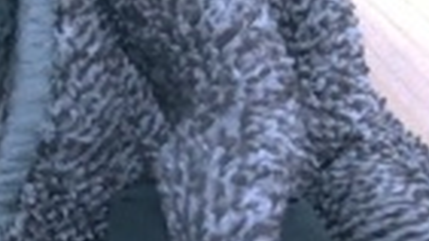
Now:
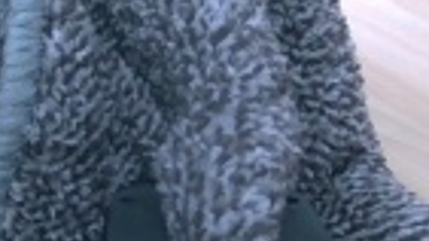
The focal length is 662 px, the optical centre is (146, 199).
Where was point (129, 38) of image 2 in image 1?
moved
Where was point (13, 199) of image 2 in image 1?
moved
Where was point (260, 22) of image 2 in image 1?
moved
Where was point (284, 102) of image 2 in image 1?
moved
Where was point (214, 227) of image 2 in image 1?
moved
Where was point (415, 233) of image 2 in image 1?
moved
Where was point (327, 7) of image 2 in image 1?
moved
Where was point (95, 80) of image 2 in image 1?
moved
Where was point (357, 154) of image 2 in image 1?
moved
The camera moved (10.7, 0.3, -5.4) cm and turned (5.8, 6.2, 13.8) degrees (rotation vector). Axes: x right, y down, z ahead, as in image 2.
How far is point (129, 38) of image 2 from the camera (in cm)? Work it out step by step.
Same point in image 1: it moved, so can't triangulate
Depth ~ 9.7 cm
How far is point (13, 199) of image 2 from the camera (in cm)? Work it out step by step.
Same point in image 1: it moved, so can't triangulate
Depth ~ 9.2 cm
